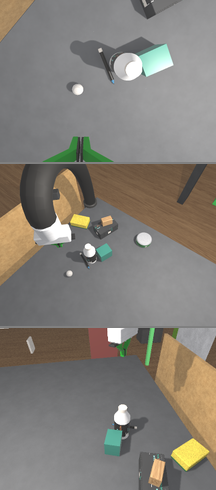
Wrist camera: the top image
**Question:** how far forward must the claw go to be level with the ball at <77, 89>
**Answer:** 24.8 cm

**Question:** Based on the wrist camera, what up or down move of the end effector aligns it with the pen at <106, 64>?
**Answer:** up 4.4 cm

**Question:** Say whether the bottle at <125, 67> is less than 7 cm from the pincer tips. Reply YES or NO.
**Answer:** NO

